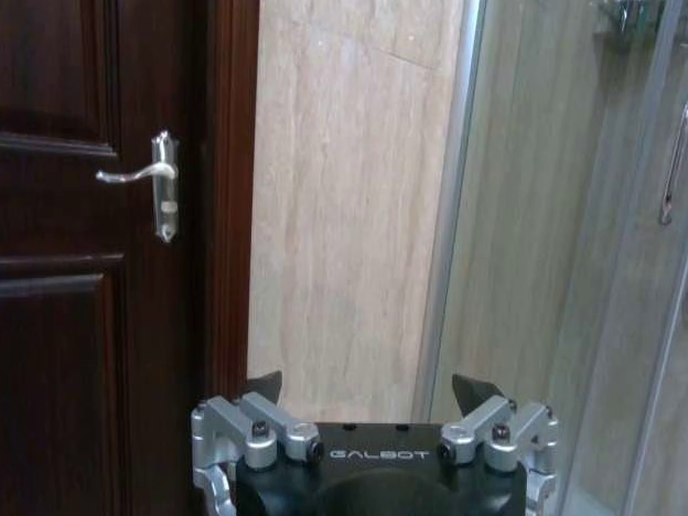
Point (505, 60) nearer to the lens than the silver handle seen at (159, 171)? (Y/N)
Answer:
N
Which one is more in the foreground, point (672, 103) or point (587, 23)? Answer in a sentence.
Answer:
Looking at point (672, 103) and point (587, 23), the camera sits closer to point (672, 103).
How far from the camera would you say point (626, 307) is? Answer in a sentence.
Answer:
The distance between the lens and point (626, 307) is 59 centimetres.
